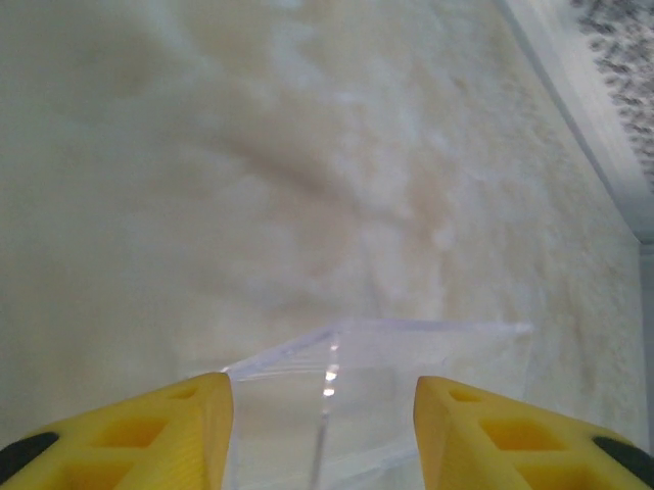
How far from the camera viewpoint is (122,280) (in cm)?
11.0

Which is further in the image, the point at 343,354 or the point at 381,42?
the point at 381,42

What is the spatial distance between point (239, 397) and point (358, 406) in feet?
0.195

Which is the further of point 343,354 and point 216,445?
point 343,354

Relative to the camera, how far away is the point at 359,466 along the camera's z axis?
16.7 centimetres

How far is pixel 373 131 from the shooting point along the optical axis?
195 millimetres

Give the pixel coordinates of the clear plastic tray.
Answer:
(378, 352)

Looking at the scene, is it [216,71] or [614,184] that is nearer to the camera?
[216,71]

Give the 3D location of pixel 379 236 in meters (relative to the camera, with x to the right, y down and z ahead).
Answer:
(0.028, -0.006, 0.190)

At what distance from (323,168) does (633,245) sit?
678mm

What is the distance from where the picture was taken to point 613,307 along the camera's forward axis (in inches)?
19.82

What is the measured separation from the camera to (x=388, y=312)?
189 millimetres

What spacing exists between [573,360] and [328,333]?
1.059ft

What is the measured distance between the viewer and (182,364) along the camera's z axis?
0.392ft

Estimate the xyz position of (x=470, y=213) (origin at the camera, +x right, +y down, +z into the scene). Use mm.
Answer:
(96, -22, 257)

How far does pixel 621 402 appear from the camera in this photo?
48.5 centimetres

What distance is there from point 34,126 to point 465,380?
9.15 inches

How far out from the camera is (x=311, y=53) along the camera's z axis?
170 millimetres
